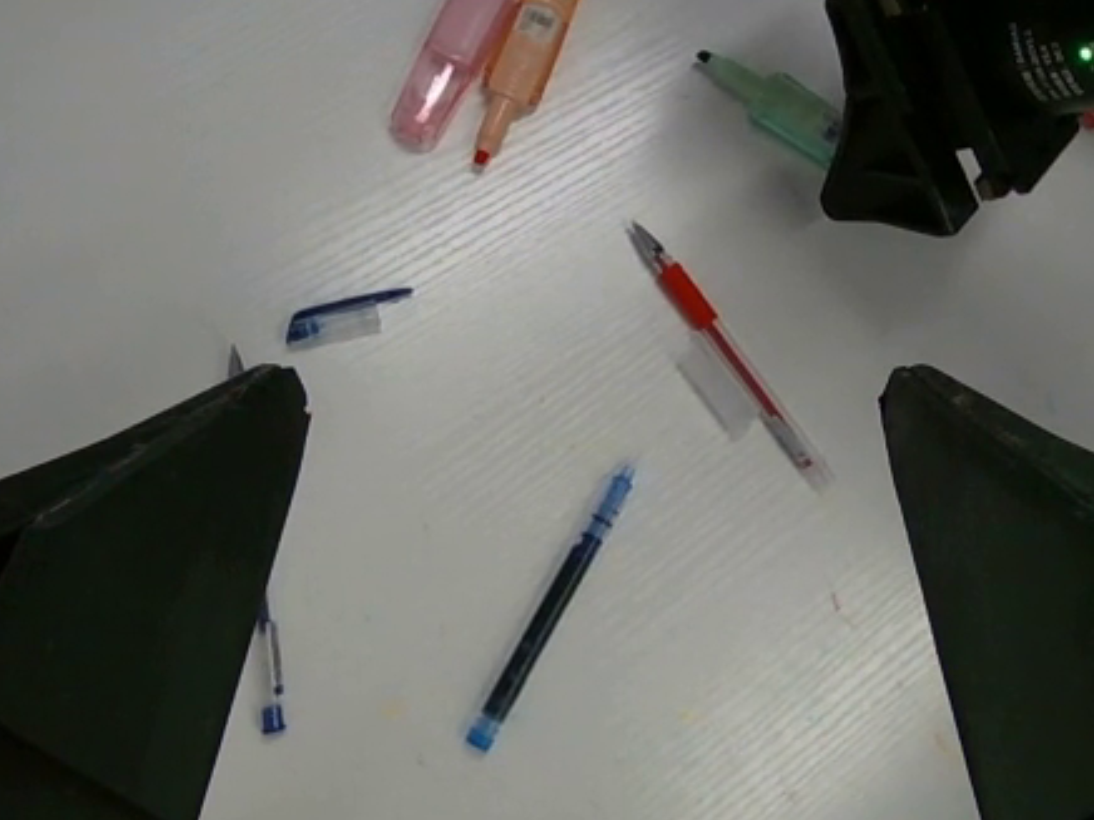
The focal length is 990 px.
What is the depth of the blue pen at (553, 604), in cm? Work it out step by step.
Physical span ≈ 11.6 cm
Endpoints: (475, 748), (630, 464)
Span in the image = √((630 − 475)² + (748 − 464)²) = 324 px
Distance from the camera = focal length × physical span / span in the image = 990 × 11.6 / 324 = 35.4 cm
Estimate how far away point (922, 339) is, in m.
0.44
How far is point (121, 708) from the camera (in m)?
0.10
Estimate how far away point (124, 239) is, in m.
0.37
